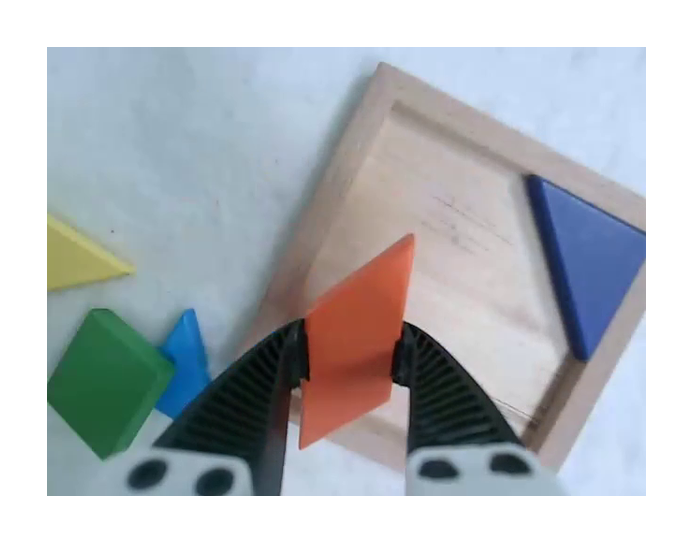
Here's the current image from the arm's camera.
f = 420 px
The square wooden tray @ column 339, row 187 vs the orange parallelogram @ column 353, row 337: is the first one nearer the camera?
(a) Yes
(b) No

(b)

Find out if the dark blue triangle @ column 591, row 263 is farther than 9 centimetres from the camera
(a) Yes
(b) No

(a)

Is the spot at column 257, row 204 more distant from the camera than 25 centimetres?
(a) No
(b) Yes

(a)

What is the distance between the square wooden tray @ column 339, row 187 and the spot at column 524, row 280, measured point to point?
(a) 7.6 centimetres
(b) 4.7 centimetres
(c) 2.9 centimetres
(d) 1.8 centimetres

(a)

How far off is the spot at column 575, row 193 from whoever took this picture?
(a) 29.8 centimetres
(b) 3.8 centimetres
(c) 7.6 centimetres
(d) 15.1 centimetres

(d)

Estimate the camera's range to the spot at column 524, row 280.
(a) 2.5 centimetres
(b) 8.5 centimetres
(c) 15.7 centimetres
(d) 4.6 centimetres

(c)

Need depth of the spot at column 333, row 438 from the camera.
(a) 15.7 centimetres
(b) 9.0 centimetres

(a)

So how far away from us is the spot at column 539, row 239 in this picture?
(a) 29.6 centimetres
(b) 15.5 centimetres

(b)

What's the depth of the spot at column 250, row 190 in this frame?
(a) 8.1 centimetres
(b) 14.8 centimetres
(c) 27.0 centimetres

(b)

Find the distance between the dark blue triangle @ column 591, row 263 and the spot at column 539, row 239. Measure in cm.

1.9 centimetres

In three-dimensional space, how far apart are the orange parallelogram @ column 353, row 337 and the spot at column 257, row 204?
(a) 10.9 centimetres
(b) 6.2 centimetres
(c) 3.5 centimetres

(b)

